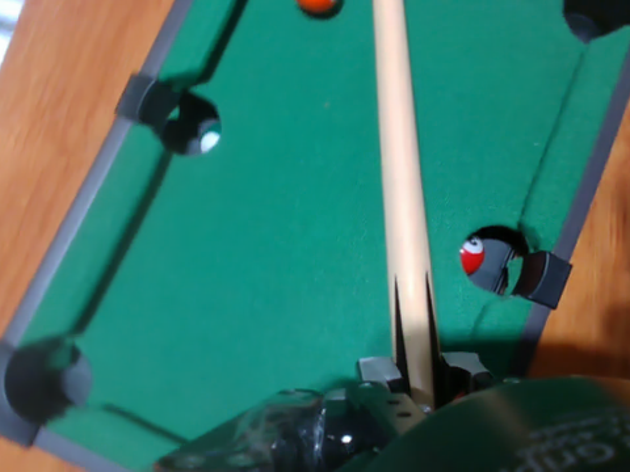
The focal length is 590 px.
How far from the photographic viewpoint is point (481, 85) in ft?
1.036

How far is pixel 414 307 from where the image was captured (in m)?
0.175

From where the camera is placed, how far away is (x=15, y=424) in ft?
0.878

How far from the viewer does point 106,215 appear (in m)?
0.285

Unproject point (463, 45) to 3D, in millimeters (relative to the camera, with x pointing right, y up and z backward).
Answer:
(80, 102, -319)

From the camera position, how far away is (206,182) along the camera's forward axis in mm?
305

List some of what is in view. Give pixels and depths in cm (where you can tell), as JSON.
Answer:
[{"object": "red ball", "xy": [478, 257], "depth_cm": 32.7}, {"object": "pale cue shaft", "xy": [402, 184]}, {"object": "pool ball", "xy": [319, 5]}]

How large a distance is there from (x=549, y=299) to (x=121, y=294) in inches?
8.17

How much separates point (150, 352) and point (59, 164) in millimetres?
144

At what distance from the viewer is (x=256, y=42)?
1.041 feet

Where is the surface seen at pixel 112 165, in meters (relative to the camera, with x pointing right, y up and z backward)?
(-0.098, 0.034, -0.287)

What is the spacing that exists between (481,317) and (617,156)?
0.155 metres

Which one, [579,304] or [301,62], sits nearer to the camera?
[301,62]

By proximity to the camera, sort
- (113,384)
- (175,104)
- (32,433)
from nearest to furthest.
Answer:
1. (32,433)
2. (113,384)
3. (175,104)

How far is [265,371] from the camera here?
0.956 ft

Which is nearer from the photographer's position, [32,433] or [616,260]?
[32,433]

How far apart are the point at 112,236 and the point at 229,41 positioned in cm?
12.0

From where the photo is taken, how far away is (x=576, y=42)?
0.320 m
